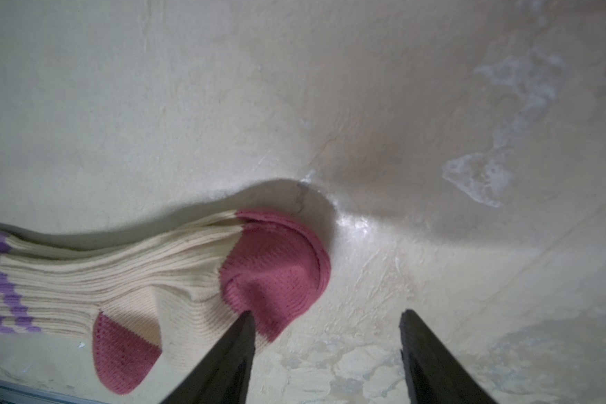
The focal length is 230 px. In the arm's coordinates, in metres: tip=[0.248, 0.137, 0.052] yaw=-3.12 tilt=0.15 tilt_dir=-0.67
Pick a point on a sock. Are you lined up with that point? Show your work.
Sock: pixel (153, 296)
Spot straight below the gripper: (337, 262)
Gap right in the picture ≈ -0.111 m
Gap up in the picture ≈ -0.023 m
Picture right, in the arm's axes = (cos(yaw), sin(yaw)) = (cos(-3.12), sin(-3.12)) = (-1.000, -0.022)
Picture up, in the arm's axes = (-sin(yaw), cos(yaw)) = (0.022, -1.000)
Move = gap right * picture right + gap up * picture up = -0.111 * (-1.000, -0.022) + (-0.023) * (0.022, -1.000) = (0.110, 0.025) m
Target = tip + move = (0.248, 0.137) + (0.110, 0.025) = (0.358, 0.162) m
Distance to move = sqrt(0.110^2 + 0.025^2) = 0.113 m
Lined up (within 0.02 m)? 0.113 >= 0.02, so no
